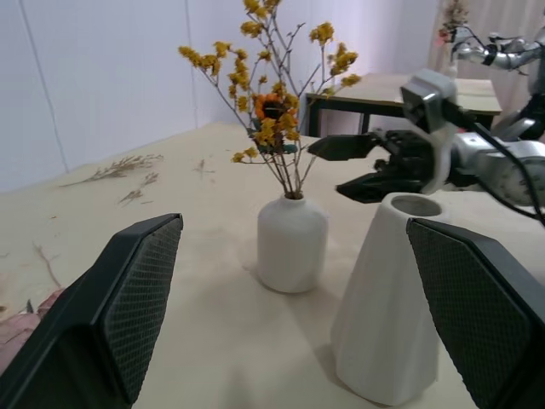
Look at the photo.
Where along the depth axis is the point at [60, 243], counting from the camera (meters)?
0.414 m
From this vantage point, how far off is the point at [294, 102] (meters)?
0.260 m
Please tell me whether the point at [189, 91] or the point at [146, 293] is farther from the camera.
The point at [189, 91]
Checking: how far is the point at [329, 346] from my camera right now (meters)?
0.276 m
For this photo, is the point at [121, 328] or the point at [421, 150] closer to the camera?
The point at [121, 328]
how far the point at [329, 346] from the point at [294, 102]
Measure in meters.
0.200 m
